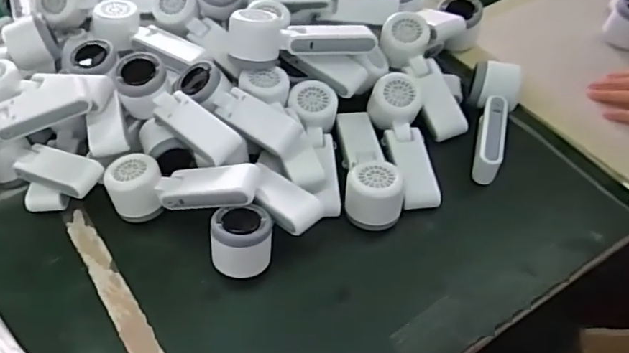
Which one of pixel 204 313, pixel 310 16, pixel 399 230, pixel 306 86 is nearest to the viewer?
pixel 204 313

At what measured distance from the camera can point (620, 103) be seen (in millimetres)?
707

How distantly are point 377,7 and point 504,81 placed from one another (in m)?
0.184

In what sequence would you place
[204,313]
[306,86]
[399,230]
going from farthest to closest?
[306,86]
[399,230]
[204,313]

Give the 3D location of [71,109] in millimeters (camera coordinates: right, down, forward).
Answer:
(-254, -70, 545)

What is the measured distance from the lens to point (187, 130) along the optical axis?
1.821 feet

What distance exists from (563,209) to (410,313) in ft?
0.731

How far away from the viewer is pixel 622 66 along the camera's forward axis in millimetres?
750

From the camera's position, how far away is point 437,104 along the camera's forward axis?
67.4 centimetres

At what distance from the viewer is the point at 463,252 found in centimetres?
57.1

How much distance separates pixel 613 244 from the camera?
0.583m

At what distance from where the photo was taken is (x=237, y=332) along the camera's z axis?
1.651ft

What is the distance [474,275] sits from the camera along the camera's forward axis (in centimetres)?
56.1

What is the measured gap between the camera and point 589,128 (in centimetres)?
72.5

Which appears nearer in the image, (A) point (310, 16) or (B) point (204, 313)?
(B) point (204, 313)

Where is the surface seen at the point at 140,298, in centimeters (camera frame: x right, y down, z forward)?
(-17.2, 12.1, 51.5)

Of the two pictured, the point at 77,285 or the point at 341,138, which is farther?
the point at 341,138

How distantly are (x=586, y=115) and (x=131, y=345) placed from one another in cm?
60.2

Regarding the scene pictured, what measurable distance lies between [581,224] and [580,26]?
342 mm

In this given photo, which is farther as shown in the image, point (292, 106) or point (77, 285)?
point (292, 106)

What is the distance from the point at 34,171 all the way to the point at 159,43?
0.718 ft

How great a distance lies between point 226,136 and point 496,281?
1.000 ft

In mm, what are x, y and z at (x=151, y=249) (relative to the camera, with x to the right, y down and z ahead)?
(-171, 76, 550)
